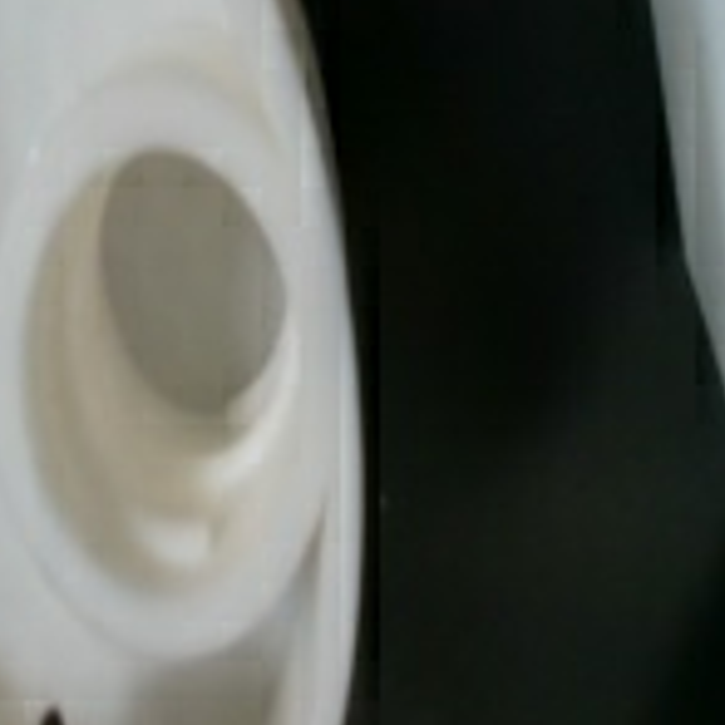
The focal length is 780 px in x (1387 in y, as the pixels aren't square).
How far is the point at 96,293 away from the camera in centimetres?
9.7

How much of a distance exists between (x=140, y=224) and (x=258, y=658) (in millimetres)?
38

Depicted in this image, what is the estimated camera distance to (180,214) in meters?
0.10

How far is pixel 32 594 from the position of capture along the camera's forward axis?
0.11m

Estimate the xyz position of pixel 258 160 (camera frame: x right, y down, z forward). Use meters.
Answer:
(-0.010, -0.011, 0.075)

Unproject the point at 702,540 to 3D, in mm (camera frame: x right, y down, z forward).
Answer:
(50, 15, 116)

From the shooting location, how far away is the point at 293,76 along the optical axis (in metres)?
0.07

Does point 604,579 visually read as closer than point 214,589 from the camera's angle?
No

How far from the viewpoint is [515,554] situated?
0.11 meters

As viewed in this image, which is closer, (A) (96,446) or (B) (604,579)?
(A) (96,446)

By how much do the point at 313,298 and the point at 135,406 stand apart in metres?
0.03

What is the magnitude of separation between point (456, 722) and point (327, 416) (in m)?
0.05

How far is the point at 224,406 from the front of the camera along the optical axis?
0.342 feet

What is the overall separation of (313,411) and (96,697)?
0.166 ft

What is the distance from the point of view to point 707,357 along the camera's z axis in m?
0.11

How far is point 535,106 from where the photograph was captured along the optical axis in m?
0.10

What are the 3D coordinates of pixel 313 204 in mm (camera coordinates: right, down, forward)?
(-5, -9, 75)

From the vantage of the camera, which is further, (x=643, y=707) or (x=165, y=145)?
(x=643, y=707)

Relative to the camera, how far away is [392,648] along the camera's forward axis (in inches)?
4.53

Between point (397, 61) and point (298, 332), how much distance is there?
0.03 m

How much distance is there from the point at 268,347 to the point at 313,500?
0.03 metres
